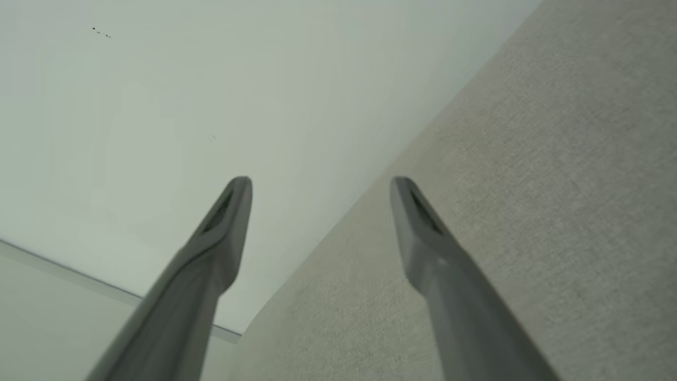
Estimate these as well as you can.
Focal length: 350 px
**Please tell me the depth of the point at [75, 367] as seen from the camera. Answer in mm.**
850 millimeters

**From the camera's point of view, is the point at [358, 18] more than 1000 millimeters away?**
no

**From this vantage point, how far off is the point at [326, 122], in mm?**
643 millimeters

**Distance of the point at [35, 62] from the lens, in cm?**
59.7 centimeters

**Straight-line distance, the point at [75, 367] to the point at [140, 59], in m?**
0.807 meters

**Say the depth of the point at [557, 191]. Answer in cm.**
22.3 centimeters

